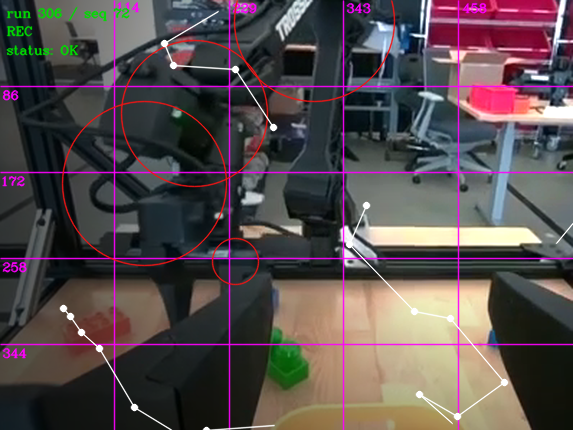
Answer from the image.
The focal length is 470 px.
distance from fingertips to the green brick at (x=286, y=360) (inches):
15
